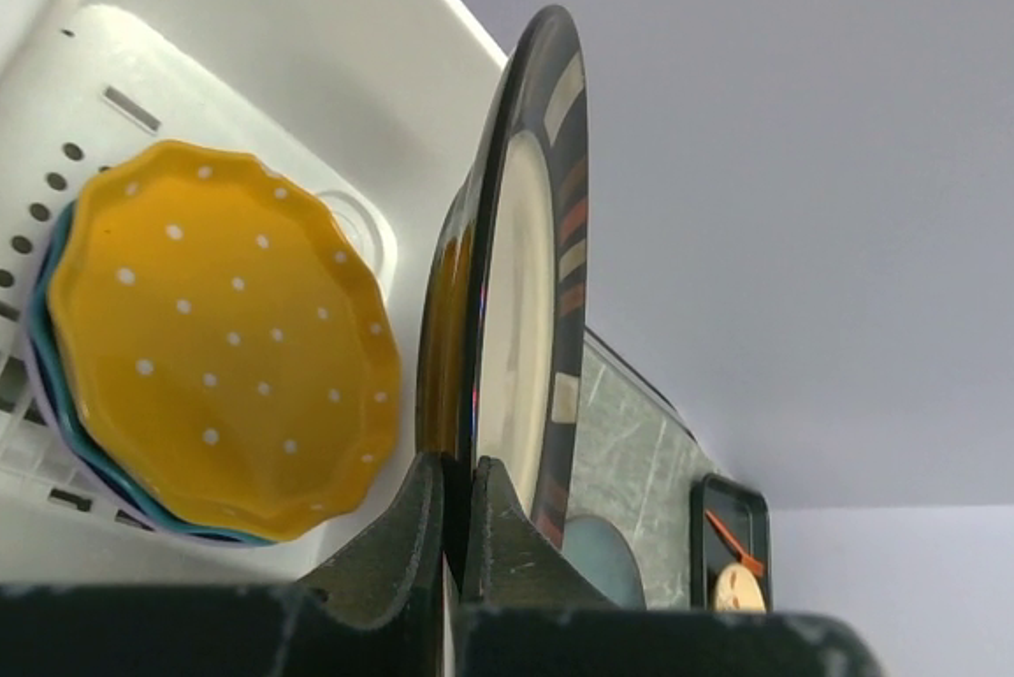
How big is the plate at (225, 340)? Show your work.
Actual size ~ 18.4 cm
Edges: (134, 161), (315, 524)
Apparent size = sqrt((315 - 134)**2 + (524 - 161)**2) = 406 px
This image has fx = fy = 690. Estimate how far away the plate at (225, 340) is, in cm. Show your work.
Depth = focal length * actual size / apparent size = 690 * 18.4 / 406 = 31.3 cm
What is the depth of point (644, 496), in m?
0.789
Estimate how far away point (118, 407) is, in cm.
27.8
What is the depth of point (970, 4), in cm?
36.5
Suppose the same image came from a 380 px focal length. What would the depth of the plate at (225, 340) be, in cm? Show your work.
Depth = focal length * actual size / apparent size = 380 * 18.4 / 406 = 17.2 cm
